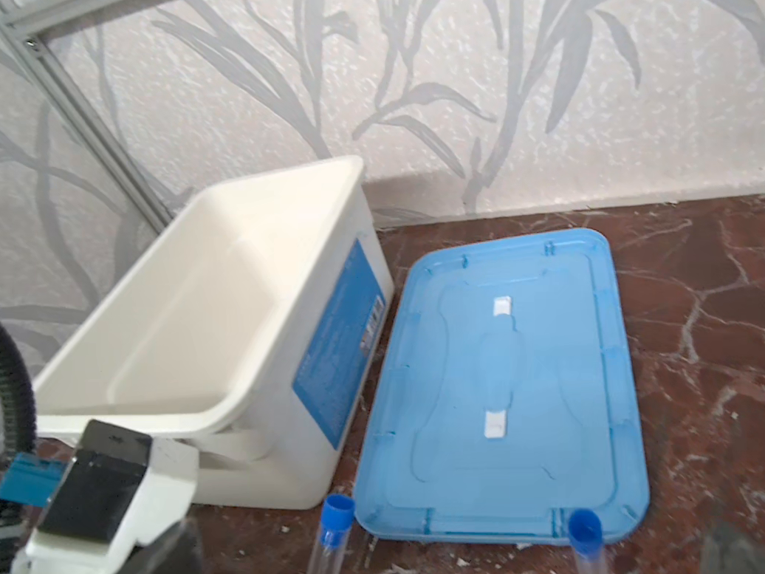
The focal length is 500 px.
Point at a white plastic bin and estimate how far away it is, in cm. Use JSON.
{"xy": [224, 349], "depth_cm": 60.4}
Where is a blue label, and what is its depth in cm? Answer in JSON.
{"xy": [337, 355], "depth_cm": 48.7}
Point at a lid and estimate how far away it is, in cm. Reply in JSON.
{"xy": [504, 417], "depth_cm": 46.1}
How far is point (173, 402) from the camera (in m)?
0.531
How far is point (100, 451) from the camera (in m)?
0.185
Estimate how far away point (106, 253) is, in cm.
86.0
